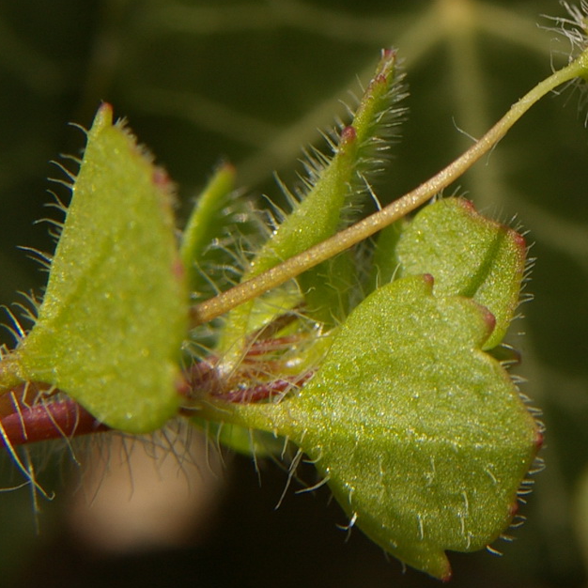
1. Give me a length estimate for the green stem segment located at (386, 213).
13 millimetres
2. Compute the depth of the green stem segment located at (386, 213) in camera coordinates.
45 millimetres
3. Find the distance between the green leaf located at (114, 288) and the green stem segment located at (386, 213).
8 millimetres
